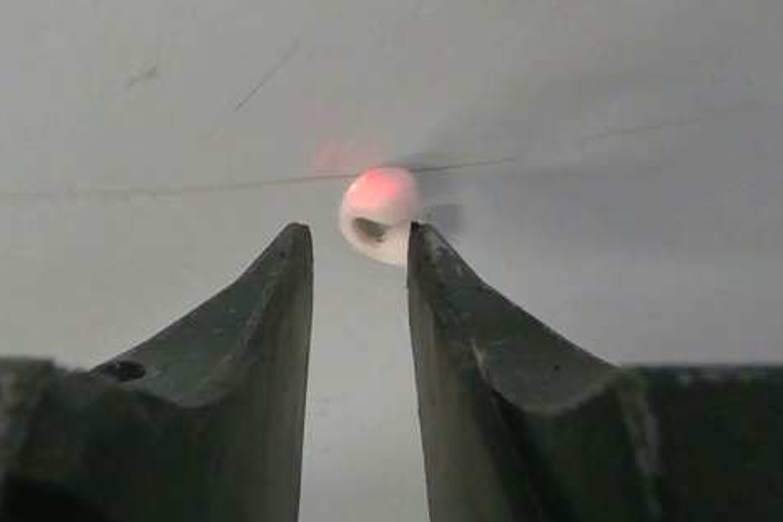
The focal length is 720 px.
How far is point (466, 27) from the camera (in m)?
0.183
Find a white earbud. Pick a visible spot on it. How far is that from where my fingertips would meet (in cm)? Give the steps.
Where the fingertips would meet: pixel (359, 238), depth ≈ 14.9 cm
White earbud: pixel (381, 211), depth ≈ 19.0 cm
Forward = object depth - fingertip depth = 19.0 - 14.9 = 4.1 cm
Right of the fingertips ≈ 0.6 cm
Down from the fingertips ≈ -0.2 cm
Distance = sqrt(forward^2 + right^2 + down^2) = sqrt(4.1^2 + 0.6^2 + (-0.2)^2) = 4.1 cm
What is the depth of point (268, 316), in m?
0.093
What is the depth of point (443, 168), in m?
0.193
